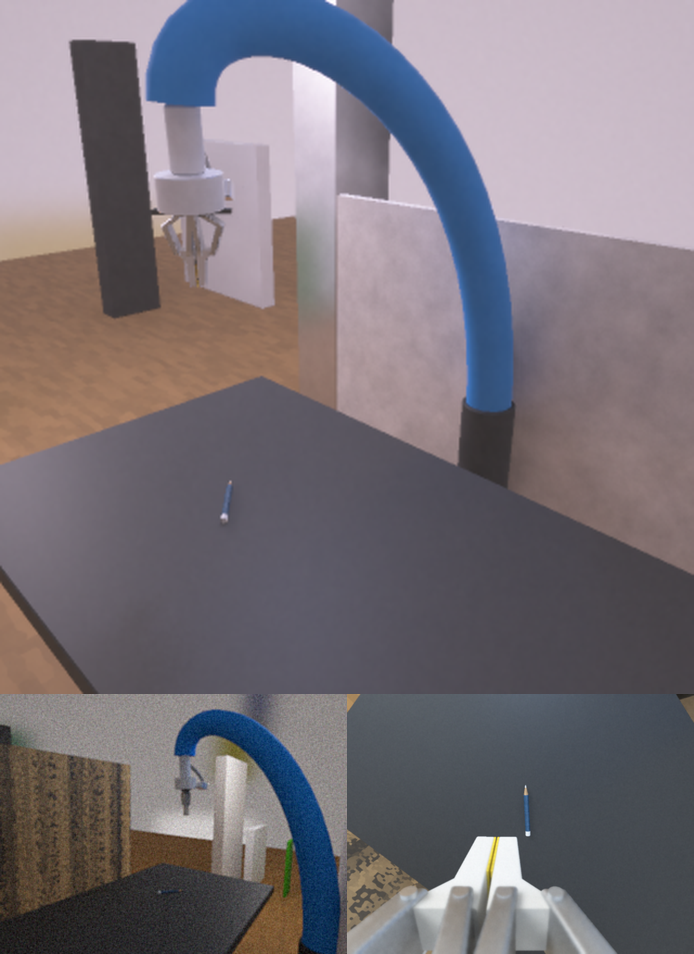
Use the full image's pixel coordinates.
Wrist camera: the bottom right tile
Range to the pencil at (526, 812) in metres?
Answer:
0.388 m
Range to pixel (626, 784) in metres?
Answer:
0.383 m
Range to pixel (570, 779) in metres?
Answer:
0.378 m
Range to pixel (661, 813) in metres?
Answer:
0.402 m
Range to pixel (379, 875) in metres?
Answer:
0.674 m
